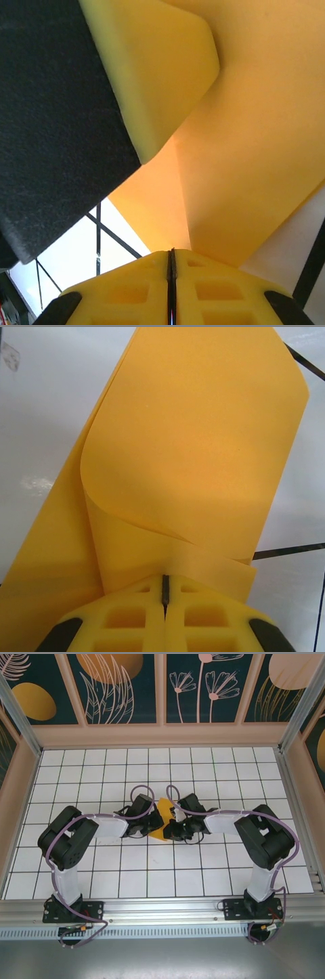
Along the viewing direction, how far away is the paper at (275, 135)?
7.0 centimeters
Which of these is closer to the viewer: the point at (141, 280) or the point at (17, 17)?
the point at (17, 17)
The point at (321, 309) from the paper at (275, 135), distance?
4.9 centimeters
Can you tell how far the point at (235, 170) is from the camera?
8.1 centimeters
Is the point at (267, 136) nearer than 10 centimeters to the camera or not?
yes
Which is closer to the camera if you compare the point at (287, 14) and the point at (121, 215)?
the point at (287, 14)
